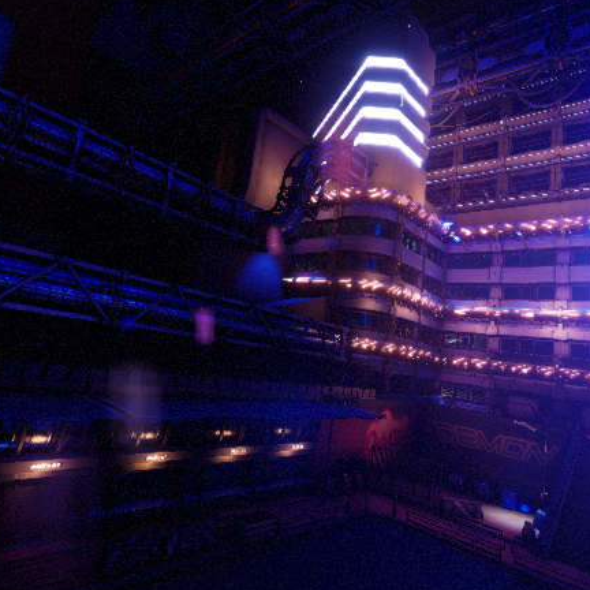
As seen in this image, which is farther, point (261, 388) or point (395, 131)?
point (395, 131)

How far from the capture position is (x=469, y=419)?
122 feet

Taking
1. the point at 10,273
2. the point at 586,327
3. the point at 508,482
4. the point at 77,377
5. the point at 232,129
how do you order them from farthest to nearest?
the point at 232,129, the point at 586,327, the point at 508,482, the point at 77,377, the point at 10,273

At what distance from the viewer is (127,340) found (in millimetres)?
19599

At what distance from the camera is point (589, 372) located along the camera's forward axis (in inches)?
1436

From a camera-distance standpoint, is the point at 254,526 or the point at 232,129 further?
the point at 232,129

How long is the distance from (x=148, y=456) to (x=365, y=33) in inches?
1595

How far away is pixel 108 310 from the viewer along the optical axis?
16.5 meters

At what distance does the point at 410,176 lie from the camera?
40960 mm

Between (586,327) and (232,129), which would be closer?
(586,327)

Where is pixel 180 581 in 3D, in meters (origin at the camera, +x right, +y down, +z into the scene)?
(-4.20, 10.28, 15.79)

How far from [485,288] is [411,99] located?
63.0 feet

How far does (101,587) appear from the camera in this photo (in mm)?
14027

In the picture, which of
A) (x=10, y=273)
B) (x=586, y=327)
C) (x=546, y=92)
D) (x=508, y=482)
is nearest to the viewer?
(x=10, y=273)

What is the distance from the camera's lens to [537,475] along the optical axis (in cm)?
3390

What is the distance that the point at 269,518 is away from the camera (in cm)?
2066

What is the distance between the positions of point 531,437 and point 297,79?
4715 cm

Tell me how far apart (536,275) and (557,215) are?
5.77 meters

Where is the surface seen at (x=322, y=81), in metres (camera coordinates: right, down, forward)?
(2.55, -21.29, 43.17)

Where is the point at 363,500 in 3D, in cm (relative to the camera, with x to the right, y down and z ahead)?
(413, 1293, 2892)

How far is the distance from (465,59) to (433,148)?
1006 centimetres

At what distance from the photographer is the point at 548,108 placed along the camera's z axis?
48774mm

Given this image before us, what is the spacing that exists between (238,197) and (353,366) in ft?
48.9
